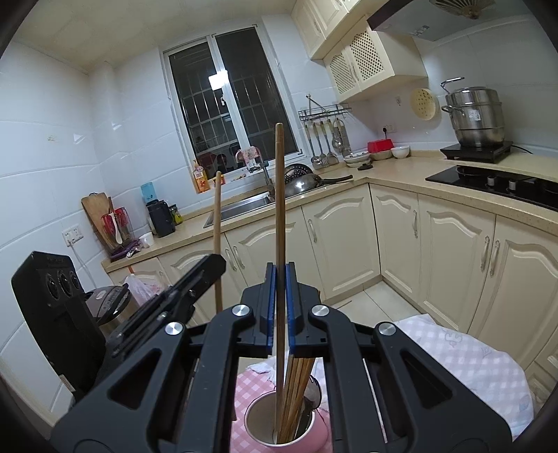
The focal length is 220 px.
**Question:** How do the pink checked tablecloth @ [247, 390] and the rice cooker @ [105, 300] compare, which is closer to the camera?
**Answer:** The pink checked tablecloth is nearer the lens.

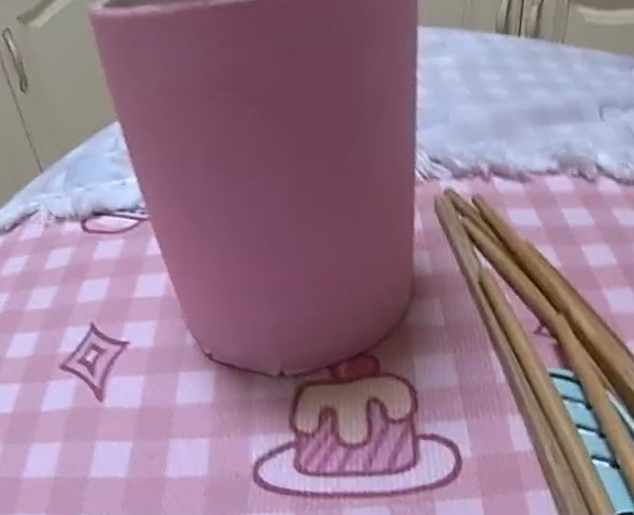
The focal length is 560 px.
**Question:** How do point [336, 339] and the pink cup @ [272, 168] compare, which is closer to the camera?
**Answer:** The pink cup @ [272, 168] is nearer the lens.

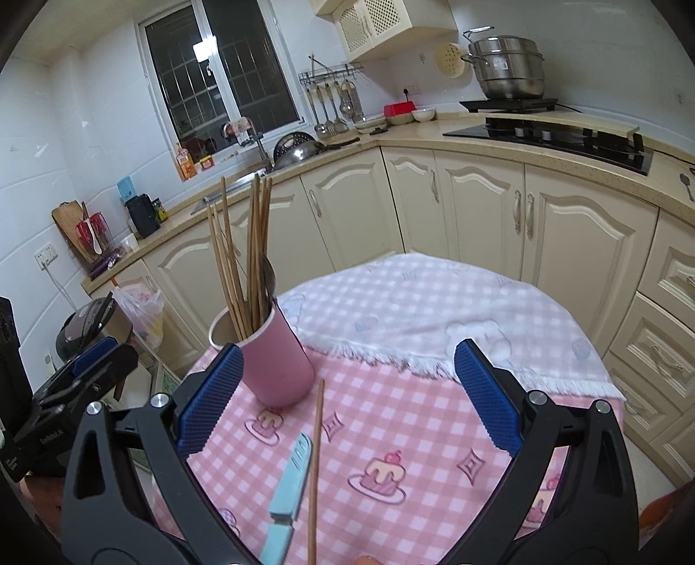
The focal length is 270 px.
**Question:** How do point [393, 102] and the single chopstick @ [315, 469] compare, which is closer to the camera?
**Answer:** The single chopstick @ [315, 469] is nearer the lens.

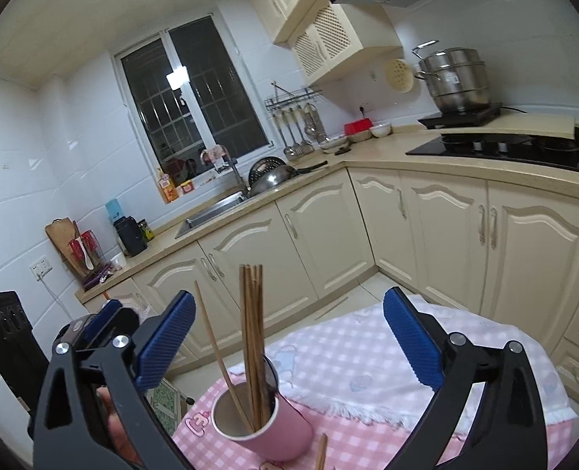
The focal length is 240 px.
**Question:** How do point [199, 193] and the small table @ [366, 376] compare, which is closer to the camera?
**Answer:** The small table @ [366, 376] is nearer the lens.

